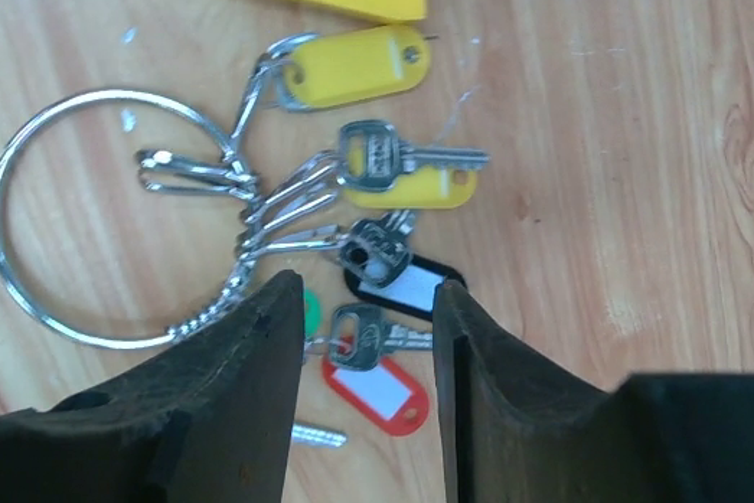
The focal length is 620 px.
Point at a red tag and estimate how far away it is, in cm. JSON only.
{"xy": [377, 391], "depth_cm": 23.2}
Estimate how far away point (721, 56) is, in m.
0.241
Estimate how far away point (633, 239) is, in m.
0.248
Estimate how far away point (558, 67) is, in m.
0.227
